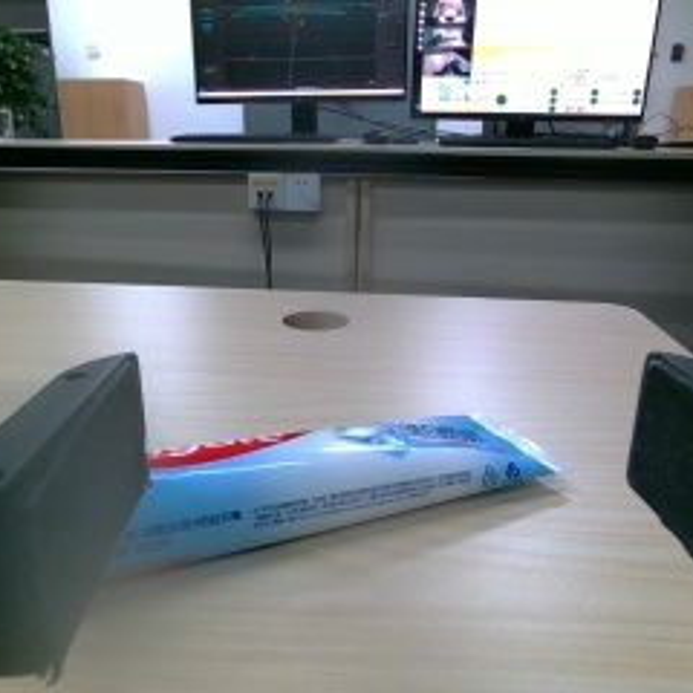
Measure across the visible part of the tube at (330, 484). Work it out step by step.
Actual size: about 3.6 cm
Opposite edges: (322, 429), (337, 526)
Apparent size = sqrt((337 - 322)^2 + (526 - 429)^2) = 98 px
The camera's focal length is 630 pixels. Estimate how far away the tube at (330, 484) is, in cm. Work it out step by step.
Depth = focal length * actual size / apparent size = 630 * 3.6 / 98 = 23.1 cm
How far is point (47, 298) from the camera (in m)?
0.517
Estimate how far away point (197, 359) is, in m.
0.384
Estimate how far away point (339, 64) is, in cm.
167.9
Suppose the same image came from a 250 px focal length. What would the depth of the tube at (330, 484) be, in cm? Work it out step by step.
Depth = focal length * actual size / apparent size = 250 * 3.6 / 98 = 9.2 cm
